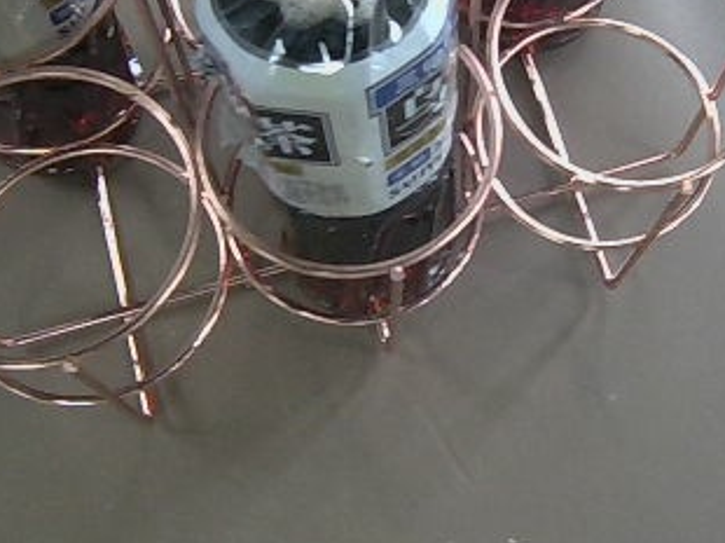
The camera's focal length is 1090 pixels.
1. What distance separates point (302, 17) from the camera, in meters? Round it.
Approx. 0.24 m
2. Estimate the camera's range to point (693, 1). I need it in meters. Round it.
Approx. 0.45 m
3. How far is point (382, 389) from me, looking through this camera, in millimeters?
Approx. 407 mm
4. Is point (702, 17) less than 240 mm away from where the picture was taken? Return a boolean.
False
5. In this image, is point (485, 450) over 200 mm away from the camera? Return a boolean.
True
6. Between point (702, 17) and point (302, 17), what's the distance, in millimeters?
Approx. 266 mm
